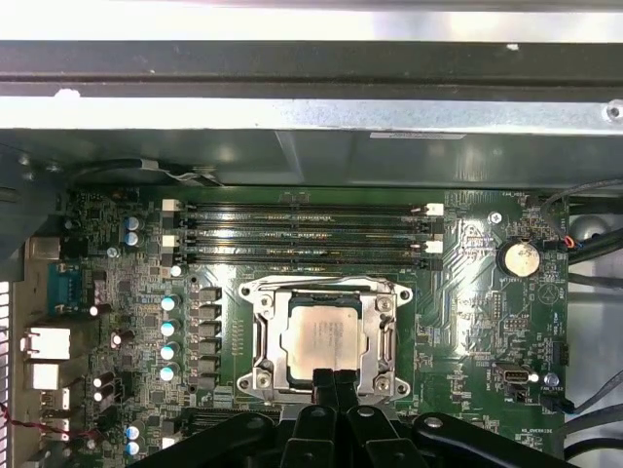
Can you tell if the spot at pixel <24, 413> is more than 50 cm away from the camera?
no
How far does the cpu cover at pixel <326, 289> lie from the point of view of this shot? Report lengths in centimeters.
about 22.7 cm
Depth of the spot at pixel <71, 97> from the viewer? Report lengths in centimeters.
about 8.3 cm
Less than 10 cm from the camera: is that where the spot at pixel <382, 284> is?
no
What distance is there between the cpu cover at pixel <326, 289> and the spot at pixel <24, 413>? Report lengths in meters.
about 0.178 m
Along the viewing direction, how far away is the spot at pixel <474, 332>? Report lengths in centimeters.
about 22.7 cm
